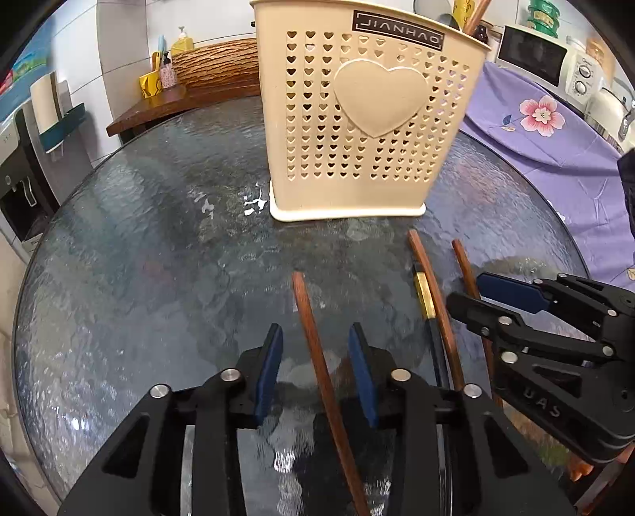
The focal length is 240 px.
- Depth estimate for the spot at pixel (276, 314), please.
A: 8.6 inches B: 5.5 inches
- B
- The spot at pixel (488, 118): how much farther than the spot at pixel (199, 295)?
A: 21.4 inches B: 9.3 inches C: 6.1 inches D: 14.1 inches
- D
- how far away is the spot at pixel (164, 234) from the camera in this shot
A: 15.3 inches B: 10.2 inches C: 6.8 inches
- C
- depth of the spot at pixel (433, 259)
A: 9.6 inches B: 6.8 inches
- B
